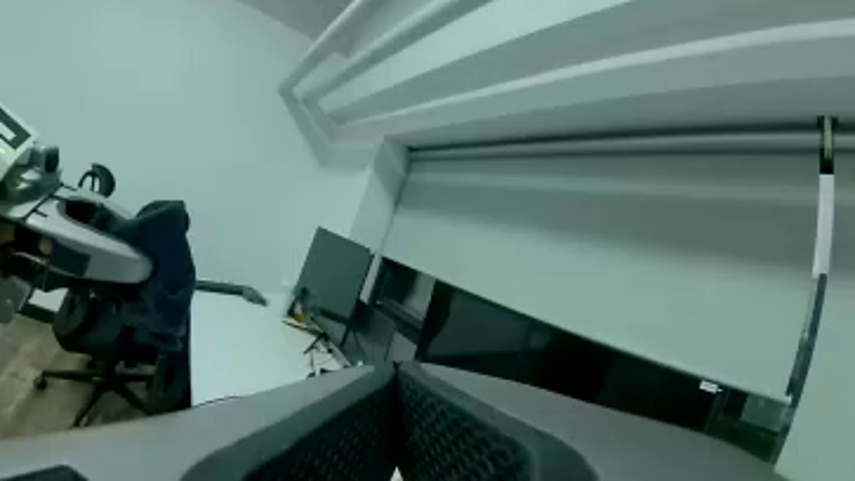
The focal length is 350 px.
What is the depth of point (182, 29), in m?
2.02
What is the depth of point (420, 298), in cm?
177.5
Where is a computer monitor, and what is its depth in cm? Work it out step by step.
Position in the image: (337, 265)
Endpoints: (316, 325), (346, 238)
Span in the image = sqrt((346 - 316)^2 + (325 - 238)^2) = 92 px
Physical span ≈ 39.3 cm
Distance = focal length * physical span / span in the image = 350 * 39.3 / 92 = 149.5 cm
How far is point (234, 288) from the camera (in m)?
1.70
